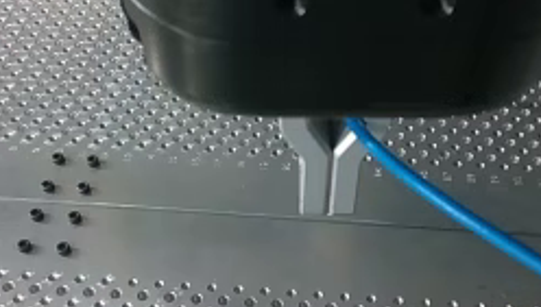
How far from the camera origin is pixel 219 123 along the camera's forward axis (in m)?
0.611

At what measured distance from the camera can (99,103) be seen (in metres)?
0.626

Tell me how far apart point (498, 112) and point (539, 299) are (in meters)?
0.199

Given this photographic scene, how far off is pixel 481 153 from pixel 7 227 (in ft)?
1.330

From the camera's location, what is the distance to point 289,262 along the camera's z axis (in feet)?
1.681

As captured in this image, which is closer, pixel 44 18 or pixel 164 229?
pixel 164 229

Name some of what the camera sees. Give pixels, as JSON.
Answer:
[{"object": "cable", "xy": [507, 242]}]

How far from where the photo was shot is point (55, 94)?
633mm

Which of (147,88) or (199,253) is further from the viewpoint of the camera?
(147,88)

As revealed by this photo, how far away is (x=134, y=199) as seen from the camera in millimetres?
552

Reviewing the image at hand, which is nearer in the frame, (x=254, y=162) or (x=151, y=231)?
(x=151, y=231)

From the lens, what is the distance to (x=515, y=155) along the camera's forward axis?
58.8 cm

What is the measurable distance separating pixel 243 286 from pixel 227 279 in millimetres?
13

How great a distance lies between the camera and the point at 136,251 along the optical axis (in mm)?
517

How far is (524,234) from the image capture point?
533mm

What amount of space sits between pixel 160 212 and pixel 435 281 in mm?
225

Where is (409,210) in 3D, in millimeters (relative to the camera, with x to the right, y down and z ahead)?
(115, 47, 547)

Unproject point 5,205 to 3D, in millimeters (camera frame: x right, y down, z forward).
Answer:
(-216, 43, 545)
